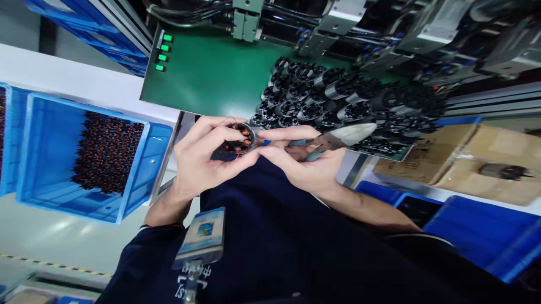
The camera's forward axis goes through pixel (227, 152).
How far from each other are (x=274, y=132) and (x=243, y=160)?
5.7cm

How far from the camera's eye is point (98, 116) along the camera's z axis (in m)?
0.501

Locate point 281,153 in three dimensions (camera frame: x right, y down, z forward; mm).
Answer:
(57, 1, 142)

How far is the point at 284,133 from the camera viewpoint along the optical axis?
132mm

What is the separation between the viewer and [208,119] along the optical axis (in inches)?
6.14

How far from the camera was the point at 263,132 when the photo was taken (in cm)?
13.5

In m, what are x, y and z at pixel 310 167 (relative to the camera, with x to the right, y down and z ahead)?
(0.092, 0.023, 0.150)

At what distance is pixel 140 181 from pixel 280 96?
1.874ft

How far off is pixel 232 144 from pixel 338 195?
0.180 meters

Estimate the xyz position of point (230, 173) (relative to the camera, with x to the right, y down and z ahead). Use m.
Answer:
(0.002, 0.037, 0.172)

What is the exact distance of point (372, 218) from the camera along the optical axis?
223 millimetres

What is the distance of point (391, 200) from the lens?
0.480 metres

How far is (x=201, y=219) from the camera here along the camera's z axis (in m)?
0.244

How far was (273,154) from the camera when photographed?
0.467ft

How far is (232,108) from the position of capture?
45.1cm

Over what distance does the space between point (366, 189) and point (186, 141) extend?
2.585 ft
